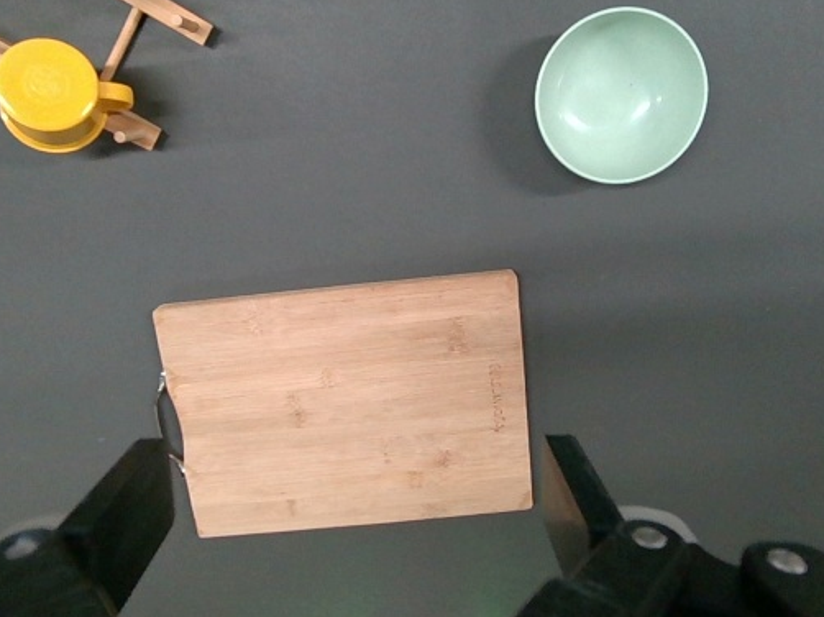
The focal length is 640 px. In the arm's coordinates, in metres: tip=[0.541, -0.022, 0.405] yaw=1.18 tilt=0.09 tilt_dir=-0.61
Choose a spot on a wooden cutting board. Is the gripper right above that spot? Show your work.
Wooden cutting board: pixel (363, 402)
Spot straight below the gripper: (396, 223)
Offset right in the picture ≈ -0.034 m
Offset up in the picture ≈ -0.167 m
Picture right, in the arm's axes = (cos(yaw), sin(yaw)) = (cos(1.18), sin(1.18)) = (0.381, 0.925)
Picture up, in the arm's axes = (-sin(yaw), cos(yaw)) = (-0.925, 0.381)
Move = offset right · picture right + offset up · picture up = -0.034 · (0.381, 0.925) + (-0.167) · (-0.925, 0.381) = (0.142, -0.095) m
New position = tip + move = (0.541, -0.022) + (0.142, -0.095) = (0.683, -0.117) m
Distance to move = √(0.142² + (-0.095)²) = 0.171 m
Lined up (within 0.02 m)? 0.171 ≥ 0.02, so no
